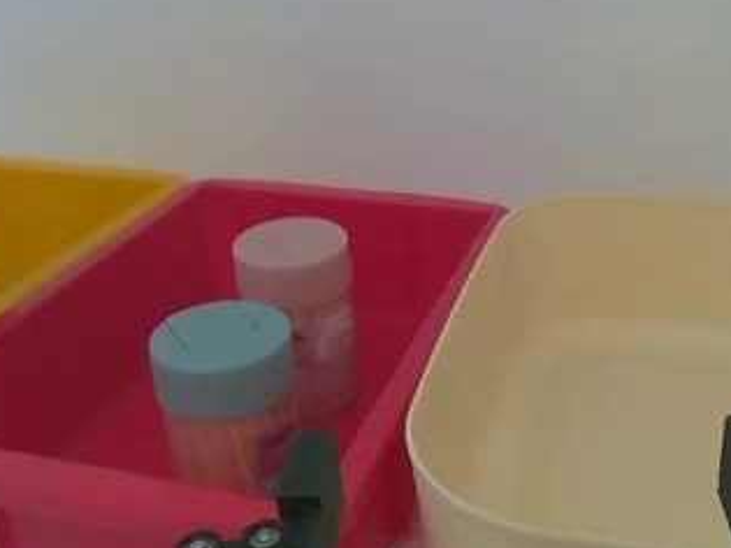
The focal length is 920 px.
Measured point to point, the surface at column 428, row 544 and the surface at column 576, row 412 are 15.5 cm apart.
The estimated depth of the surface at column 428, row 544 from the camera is 28.4 cm.
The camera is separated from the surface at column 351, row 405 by 43.2 cm.
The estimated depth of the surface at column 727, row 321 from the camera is 45.6 cm.
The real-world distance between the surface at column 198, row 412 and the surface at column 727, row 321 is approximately 27.8 cm.
